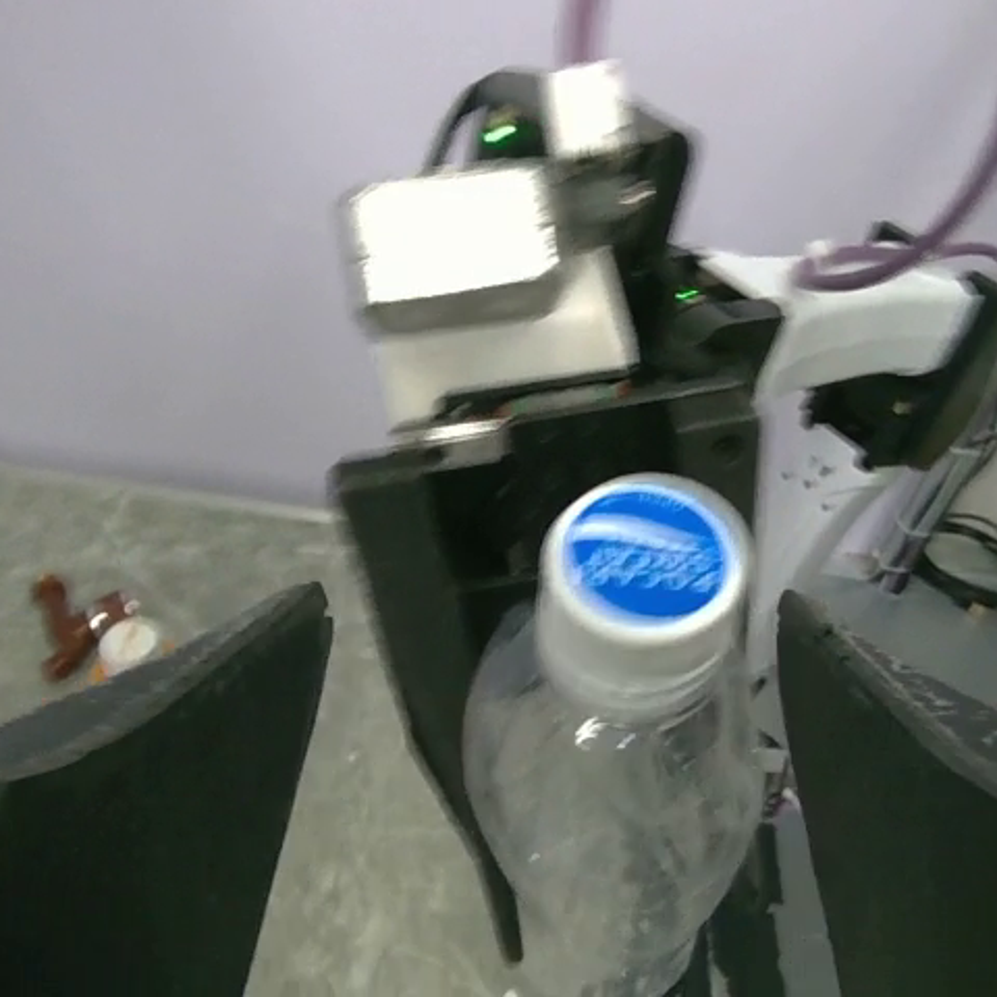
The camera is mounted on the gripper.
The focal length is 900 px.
How far does the camera sit from the white cap seen at x=647, y=541? -> 0.134 metres
Does the end effector have to travel left to line up with the white cap seen at x=647, y=541? -> no
